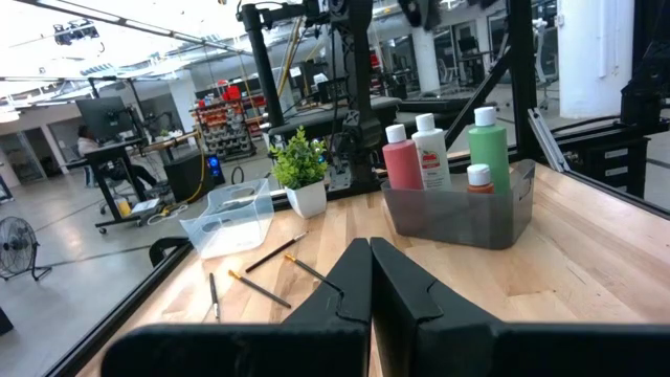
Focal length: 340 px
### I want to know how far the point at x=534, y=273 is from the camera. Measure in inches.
Roughly 14.8 in

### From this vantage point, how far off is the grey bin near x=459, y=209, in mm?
Roughly 448 mm

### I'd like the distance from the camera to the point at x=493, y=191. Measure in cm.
Roughly 44.7 cm

